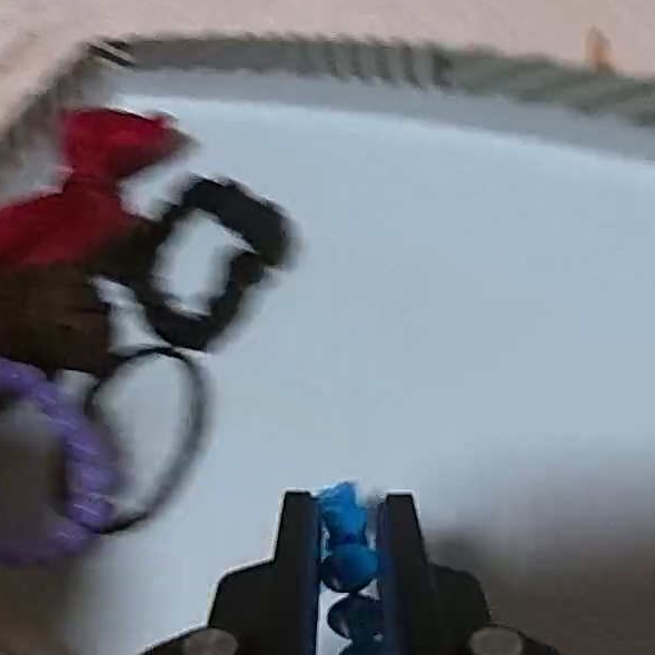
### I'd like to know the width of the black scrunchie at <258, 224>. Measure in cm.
Around 5.7 centimetres.

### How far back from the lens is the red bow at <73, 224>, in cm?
Around 23.7 centimetres.

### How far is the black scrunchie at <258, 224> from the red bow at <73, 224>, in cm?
Around 7.2 centimetres.

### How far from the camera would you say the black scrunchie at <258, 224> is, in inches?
Around 8.9 inches.

